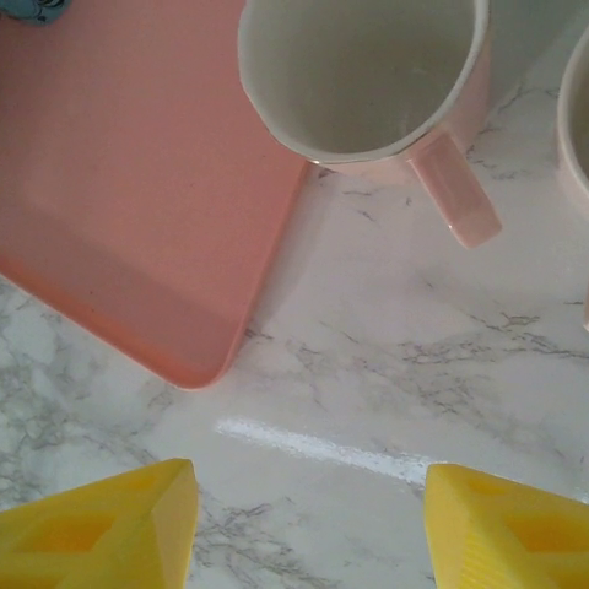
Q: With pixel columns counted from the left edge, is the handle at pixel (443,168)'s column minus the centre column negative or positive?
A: positive
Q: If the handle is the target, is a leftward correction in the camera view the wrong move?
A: yes
